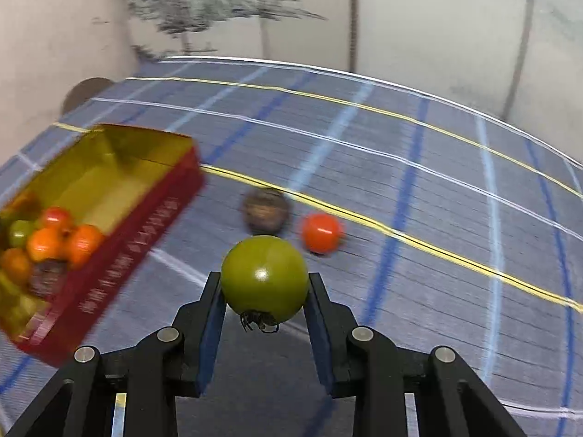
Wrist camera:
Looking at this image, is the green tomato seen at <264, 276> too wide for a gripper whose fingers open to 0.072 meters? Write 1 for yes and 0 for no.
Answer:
0
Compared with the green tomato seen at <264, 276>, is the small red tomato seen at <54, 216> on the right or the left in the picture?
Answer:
left
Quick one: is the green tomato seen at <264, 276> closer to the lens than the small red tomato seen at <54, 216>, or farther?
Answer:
closer
